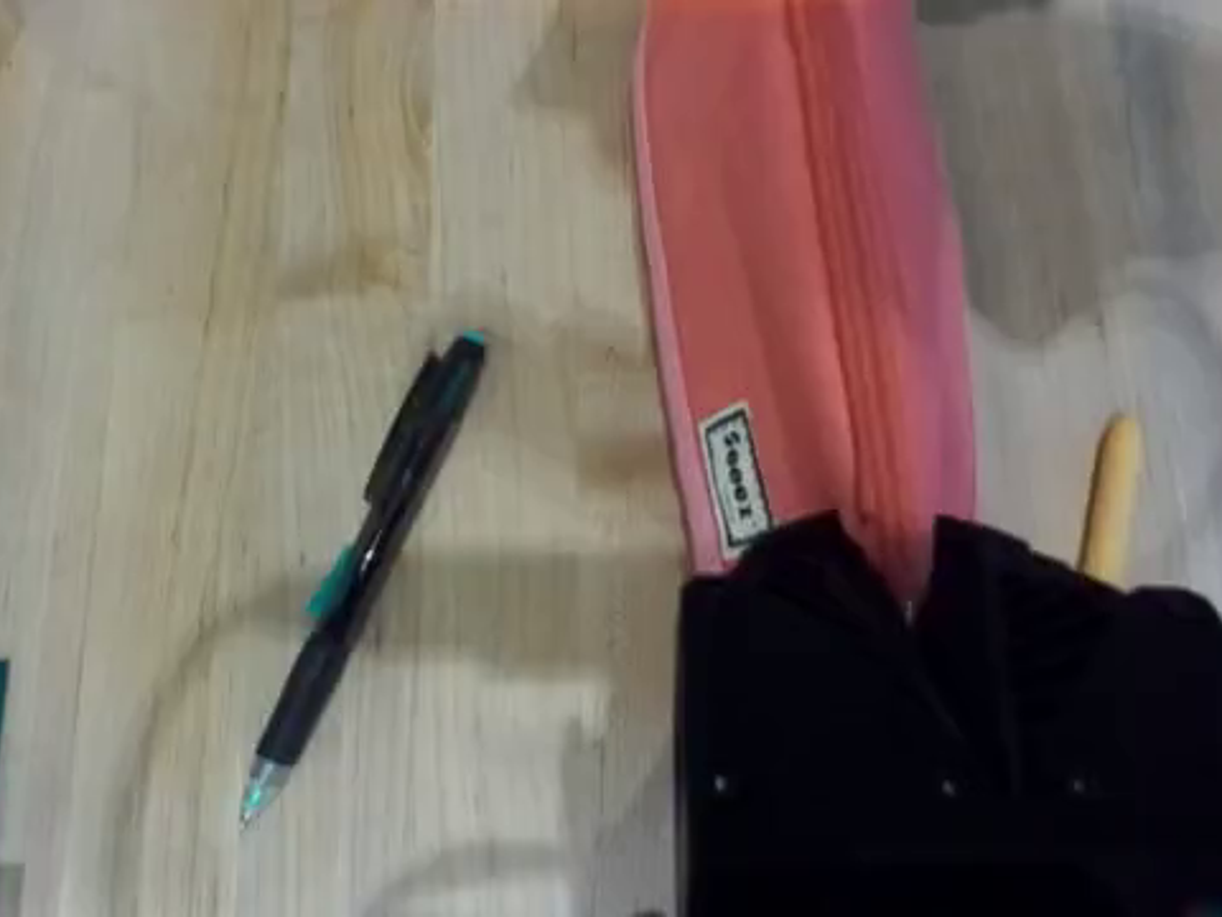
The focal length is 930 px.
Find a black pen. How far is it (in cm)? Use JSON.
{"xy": [362, 574], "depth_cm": 26.0}
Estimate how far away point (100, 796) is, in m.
0.248
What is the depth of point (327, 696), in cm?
25.3
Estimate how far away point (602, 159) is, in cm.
29.7
